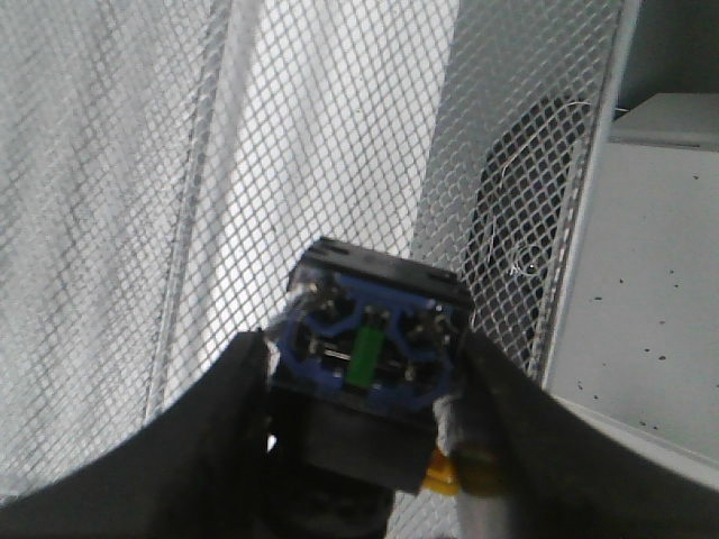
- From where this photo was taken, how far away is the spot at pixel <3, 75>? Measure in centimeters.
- 23.1 centimeters
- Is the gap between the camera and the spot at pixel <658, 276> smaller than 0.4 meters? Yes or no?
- no
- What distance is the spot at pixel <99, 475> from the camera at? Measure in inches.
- 2.7 inches
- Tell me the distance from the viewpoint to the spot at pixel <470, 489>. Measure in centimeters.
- 10.1 centimeters
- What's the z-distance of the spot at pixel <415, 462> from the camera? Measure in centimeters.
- 10.3 centimeters
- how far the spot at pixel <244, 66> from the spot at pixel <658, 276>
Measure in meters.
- 0.621 meters
